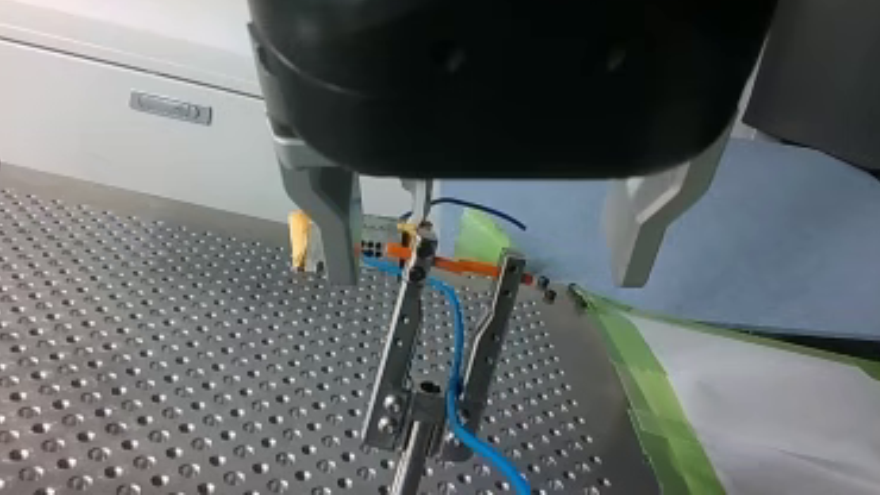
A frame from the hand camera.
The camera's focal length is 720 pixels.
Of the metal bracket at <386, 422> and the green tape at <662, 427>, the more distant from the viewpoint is the green tape.
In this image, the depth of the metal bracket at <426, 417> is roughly 0.203m.
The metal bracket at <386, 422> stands 0.162m high.
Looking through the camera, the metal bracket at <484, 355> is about 0.196m away.
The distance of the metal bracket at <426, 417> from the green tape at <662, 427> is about 0.316m.
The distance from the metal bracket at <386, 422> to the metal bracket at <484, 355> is 0.033m.
